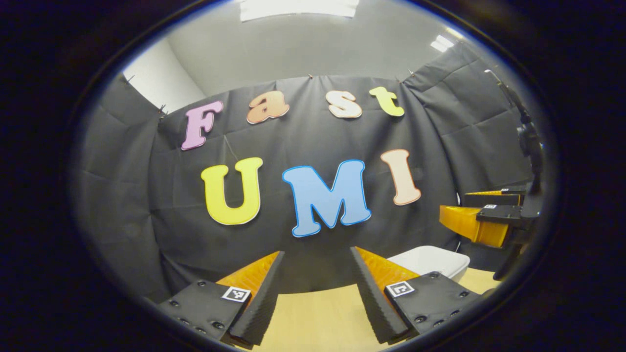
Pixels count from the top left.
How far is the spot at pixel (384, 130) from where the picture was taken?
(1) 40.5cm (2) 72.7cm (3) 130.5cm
(2) 72.7cm
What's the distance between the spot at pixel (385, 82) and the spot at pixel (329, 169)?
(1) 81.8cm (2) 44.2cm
(1) 81.8cm
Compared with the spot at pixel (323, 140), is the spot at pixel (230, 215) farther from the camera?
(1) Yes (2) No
(2) No
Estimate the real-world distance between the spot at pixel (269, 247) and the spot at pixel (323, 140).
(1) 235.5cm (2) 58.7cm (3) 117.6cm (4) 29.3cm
(2) 58.7cm
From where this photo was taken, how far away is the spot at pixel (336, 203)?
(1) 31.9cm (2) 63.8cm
(2) 63.8cm
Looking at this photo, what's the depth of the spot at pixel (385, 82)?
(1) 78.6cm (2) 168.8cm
(1) 78.6cm
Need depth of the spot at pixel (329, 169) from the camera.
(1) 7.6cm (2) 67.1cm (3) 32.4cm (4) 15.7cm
(2) 67.1cm
